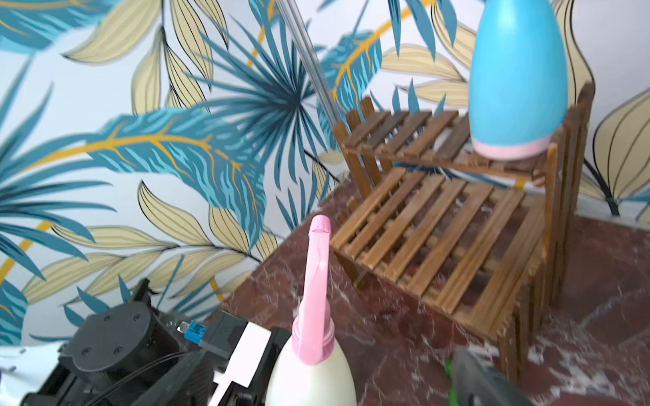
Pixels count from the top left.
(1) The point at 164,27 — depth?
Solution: It's 57.8 cm away.
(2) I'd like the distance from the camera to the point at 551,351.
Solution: 36.3 cm from the camera.
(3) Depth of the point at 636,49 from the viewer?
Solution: The point at 636,49 sits about 34.4 cm away.
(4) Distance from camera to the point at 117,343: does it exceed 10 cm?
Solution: yes
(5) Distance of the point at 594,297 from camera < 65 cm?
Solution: yes
